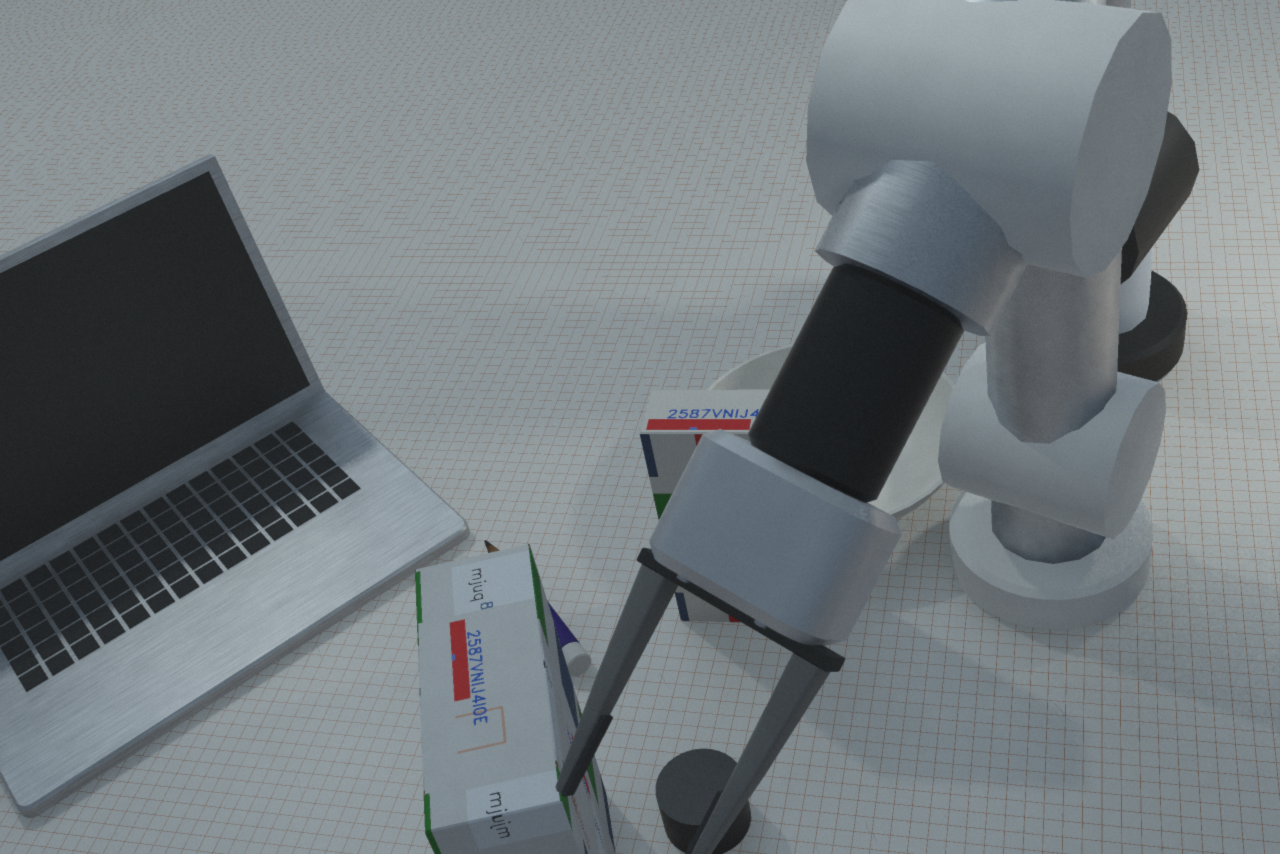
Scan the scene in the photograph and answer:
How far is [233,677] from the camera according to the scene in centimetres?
95.9

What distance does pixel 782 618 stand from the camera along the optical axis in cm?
51.2

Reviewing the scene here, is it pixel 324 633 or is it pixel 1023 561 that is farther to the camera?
pixel 324 633

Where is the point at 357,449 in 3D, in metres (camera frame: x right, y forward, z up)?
(-0.215, 1.112, -0.017)

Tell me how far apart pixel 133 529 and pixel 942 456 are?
1.969 feet

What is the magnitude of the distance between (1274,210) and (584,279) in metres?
0.562

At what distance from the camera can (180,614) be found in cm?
101.0

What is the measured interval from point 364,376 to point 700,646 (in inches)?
16.57

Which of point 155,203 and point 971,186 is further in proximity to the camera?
point 155,203

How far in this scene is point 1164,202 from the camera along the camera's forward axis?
965mm

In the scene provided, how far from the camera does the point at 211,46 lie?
1744 millimetres

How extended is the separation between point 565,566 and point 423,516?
117 millimetres

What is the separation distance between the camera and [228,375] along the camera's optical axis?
1128 millimetres

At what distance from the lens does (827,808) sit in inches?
32.44

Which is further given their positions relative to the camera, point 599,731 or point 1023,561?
point 1023,561

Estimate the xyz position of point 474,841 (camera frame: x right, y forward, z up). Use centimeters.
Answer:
(-6.9, 61.0, -17.3)

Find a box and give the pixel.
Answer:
(499, 715)

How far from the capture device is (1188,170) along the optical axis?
98.8 cm
